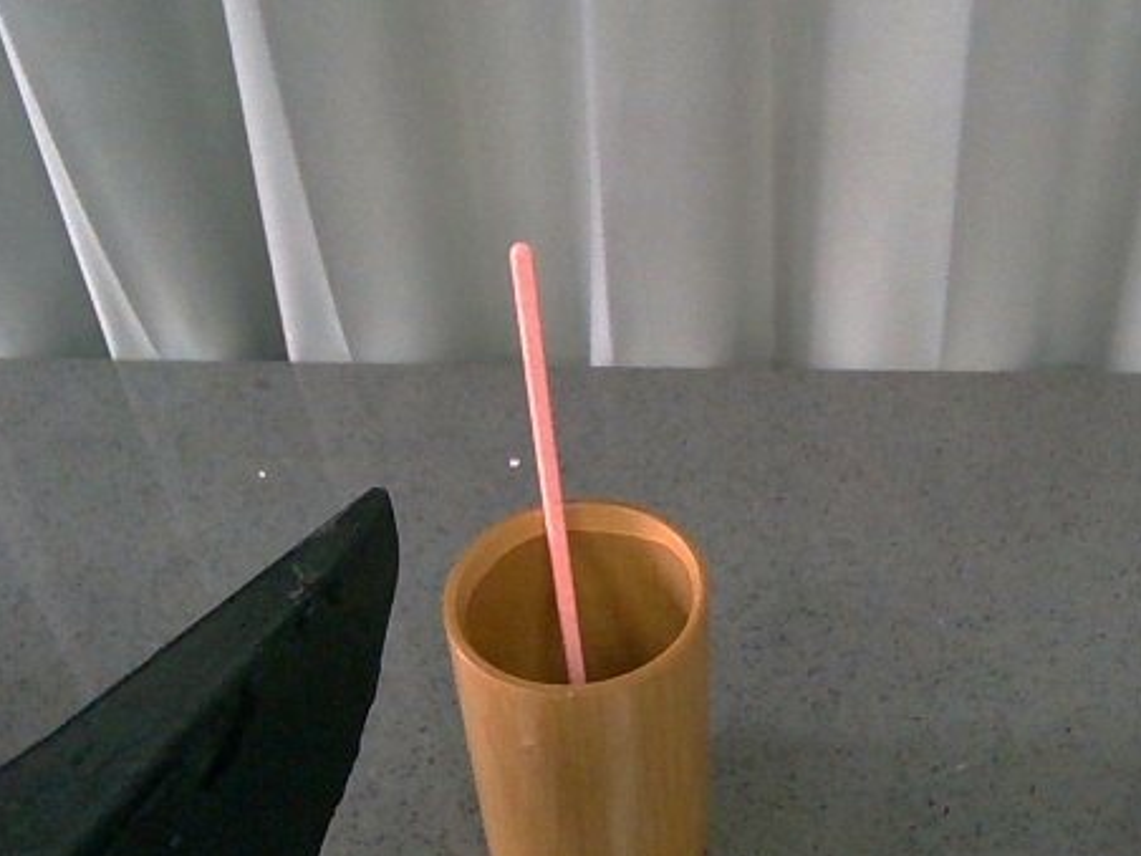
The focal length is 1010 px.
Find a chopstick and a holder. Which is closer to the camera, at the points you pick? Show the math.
Chopstick: at (546, 443), depth ~ 32.8 cm
Holder: at (584, 703), depth ~ 27.8 cm
Comparison: 27.8 < 32.8
Answer: holder
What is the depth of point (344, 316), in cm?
64.2
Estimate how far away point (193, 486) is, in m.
0.56
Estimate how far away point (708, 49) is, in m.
0.54
